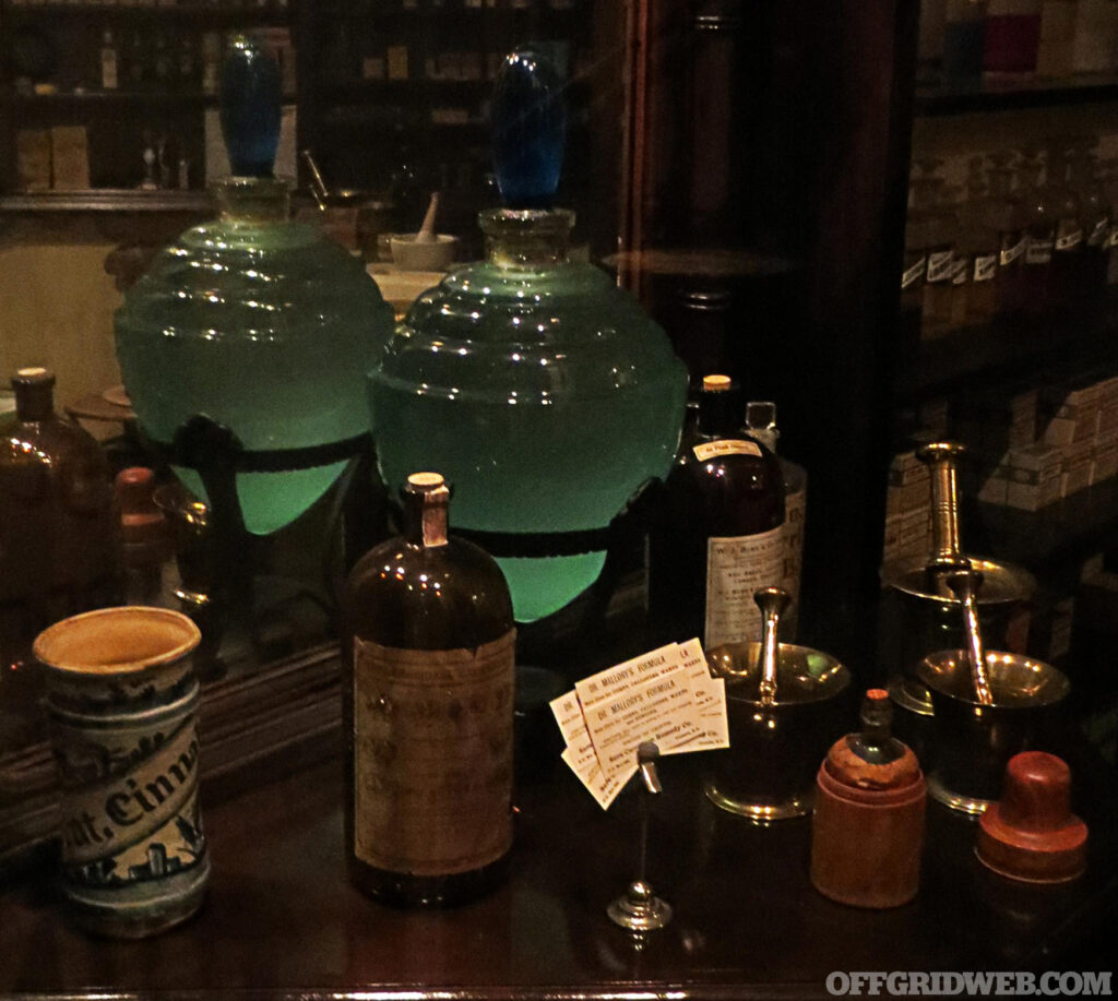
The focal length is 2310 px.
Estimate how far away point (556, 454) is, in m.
1.517
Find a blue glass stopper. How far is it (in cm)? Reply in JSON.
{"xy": [527, 130], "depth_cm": 152.1}
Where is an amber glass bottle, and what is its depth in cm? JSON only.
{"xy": [427, 711], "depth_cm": 134.3}
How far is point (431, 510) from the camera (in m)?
1.355
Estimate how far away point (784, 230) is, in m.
1.967
